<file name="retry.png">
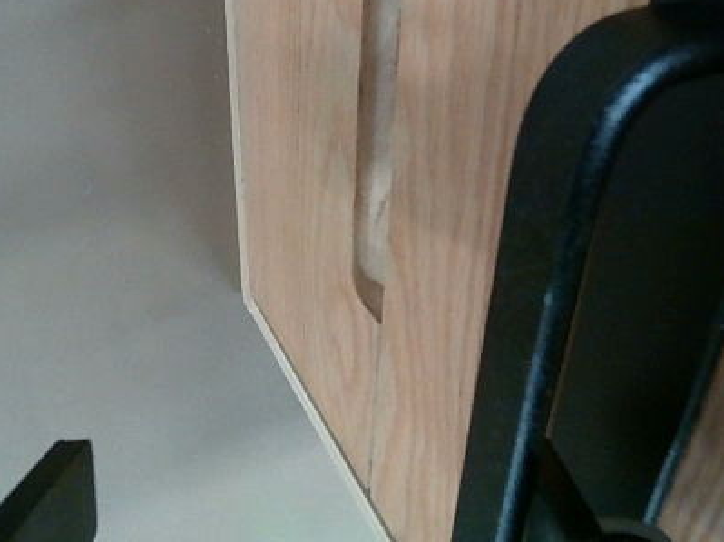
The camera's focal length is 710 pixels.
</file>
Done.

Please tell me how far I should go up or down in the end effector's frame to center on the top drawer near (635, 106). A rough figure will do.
up by 7 centimeters

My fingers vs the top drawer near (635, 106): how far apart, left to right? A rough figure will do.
right by 5 centimeters

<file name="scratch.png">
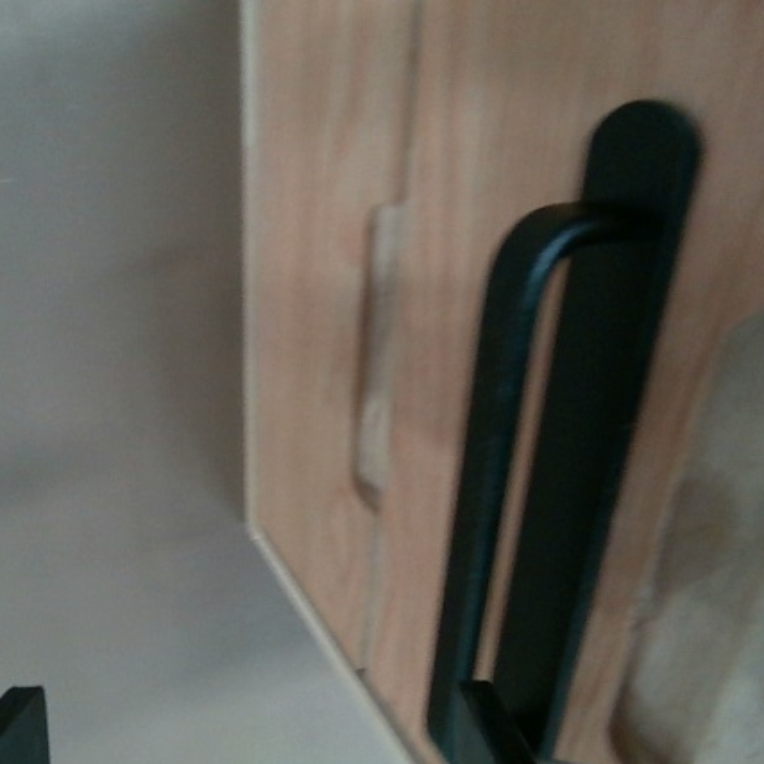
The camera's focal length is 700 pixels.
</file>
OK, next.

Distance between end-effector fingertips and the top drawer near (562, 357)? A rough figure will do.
11 centimeters

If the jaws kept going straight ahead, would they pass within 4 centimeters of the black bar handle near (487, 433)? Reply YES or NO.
NO

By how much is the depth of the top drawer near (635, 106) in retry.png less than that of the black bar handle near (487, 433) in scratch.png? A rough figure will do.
7 centimeters

